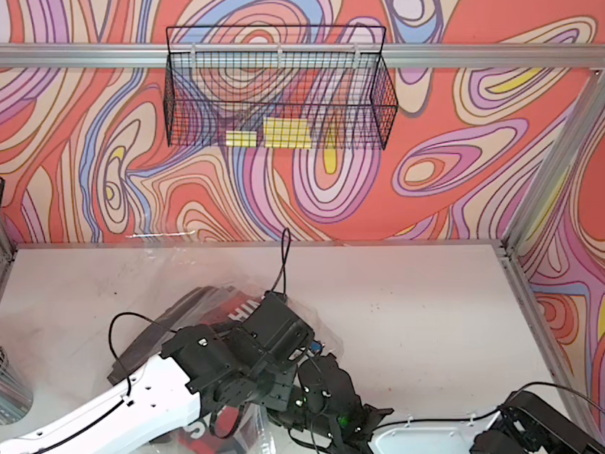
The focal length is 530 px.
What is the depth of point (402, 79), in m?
0.980
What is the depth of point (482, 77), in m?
0.978
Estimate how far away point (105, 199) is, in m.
1.176
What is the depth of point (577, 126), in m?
1.012
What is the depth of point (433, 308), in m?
1.119
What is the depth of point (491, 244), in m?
1.257
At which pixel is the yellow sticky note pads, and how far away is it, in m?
(275, 135), 0.847 m
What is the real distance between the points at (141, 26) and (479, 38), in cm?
58.7
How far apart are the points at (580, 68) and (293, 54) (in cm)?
51.1
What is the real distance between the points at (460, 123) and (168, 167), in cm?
59.6
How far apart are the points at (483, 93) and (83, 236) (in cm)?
89.9
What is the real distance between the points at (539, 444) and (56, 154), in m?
0.977
